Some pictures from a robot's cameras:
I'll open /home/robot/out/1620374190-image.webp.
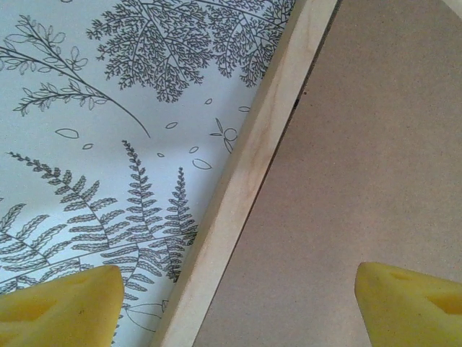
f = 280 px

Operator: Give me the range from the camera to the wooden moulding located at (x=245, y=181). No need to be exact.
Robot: Depth: 13 cm.
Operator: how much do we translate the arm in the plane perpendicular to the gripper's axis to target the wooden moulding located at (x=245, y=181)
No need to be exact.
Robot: Jog 0 cm right and 1 cm up.
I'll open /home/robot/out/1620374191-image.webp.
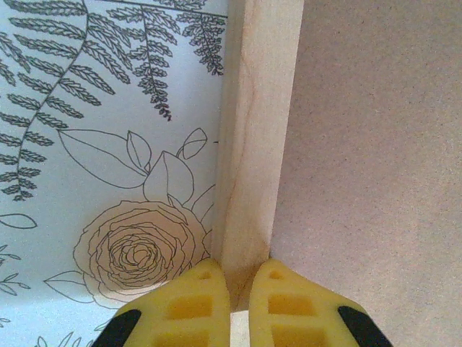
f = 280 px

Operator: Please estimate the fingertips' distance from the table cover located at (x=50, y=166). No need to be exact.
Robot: The table cover located at (x=50, y=166) is 7 cm away.
